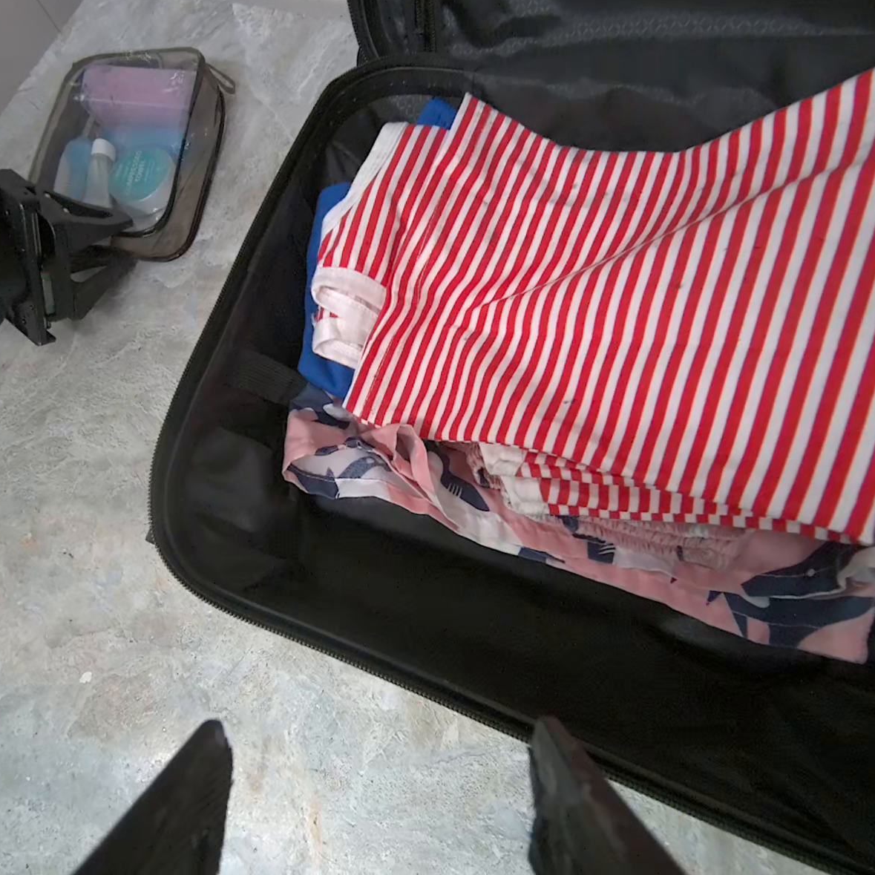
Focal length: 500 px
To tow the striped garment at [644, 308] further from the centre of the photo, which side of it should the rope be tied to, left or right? Right
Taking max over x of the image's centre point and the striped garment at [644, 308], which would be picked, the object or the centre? The object
